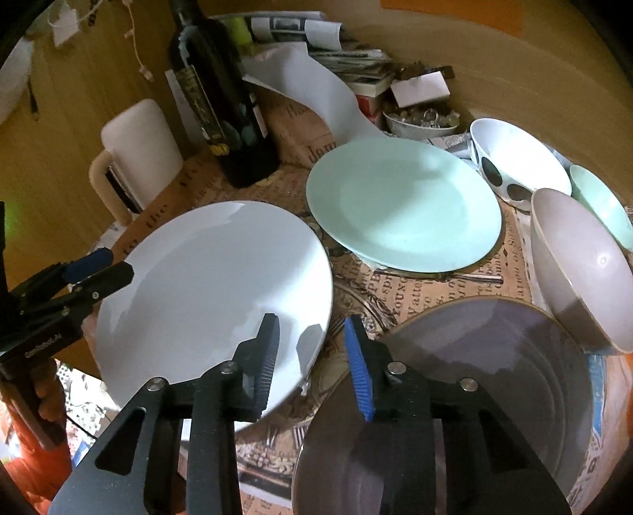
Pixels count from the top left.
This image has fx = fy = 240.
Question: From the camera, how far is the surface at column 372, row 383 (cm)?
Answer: Approximately 7.0 cm.

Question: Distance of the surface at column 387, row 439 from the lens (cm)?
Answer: It's roughly 9.2 cm from the lens.

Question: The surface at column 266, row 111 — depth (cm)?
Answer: Looks like 24.5 cm.

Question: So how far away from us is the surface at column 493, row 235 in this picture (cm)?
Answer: Roughly 15.7 cm from the viewpoint.

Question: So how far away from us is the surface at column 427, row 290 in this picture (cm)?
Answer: I'd estimate 15.3 cm.

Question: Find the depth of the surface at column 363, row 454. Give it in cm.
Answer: Estimated at 8.9 cm.

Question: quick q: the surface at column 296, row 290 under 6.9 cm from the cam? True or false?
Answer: false

